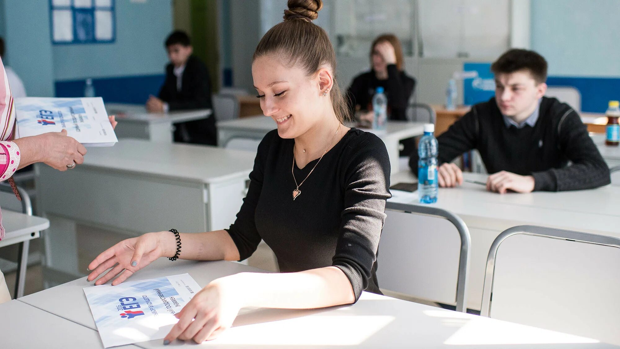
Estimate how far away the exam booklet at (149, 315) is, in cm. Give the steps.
Edge pixels: (89, 306), (201, 288)
Physical size ≈ 24.0 cm
Size in the image = √((201 − 89)² + (306 − 288)²) = 113 px
Focal length ≈ 570 px
Depth = focal length × physical size ÷ size in the image = 570 × 24.0 ÷ 113 = 121.1 cm
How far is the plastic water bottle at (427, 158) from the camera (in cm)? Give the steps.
Edge pixels: (428, 123), (428, 203)
Physical size ≈ 29.9 cm
Size in the image = 203 − 123 = 80 px
Depth = focal length × physical size ÷ size in the image = 570 × 29.9 ÷ 80 = 213.0 cm
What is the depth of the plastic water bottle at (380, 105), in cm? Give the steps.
Edge pixels: (379, 86), (379, 129)
Physical size ≈ 30.5 cm
Size in the image = 129 − 86 = 43 px
Depth = focal length × physical size ÷ size in the image = 570 × 30.5 ÷ 43 = 404.3 cm
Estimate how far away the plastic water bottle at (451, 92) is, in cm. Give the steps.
Edge pixels: (452, 78), (451, 110)
Physical size ≈ 32.0 cm
Size in the image = √((452 − 451)² + (110 − 78)²) = 32 px
Depth = focal length × physical size ÷ size in the image = 570 × 32.0 ÷ 32 = 570.0 cm
